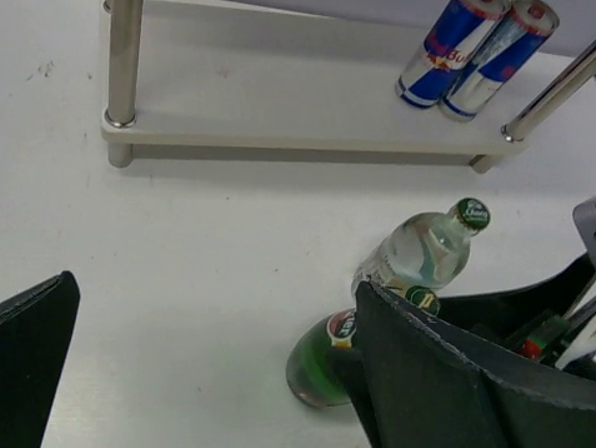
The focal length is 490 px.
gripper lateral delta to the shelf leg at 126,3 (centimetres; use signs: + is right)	-7.6
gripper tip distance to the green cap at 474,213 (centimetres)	28.9
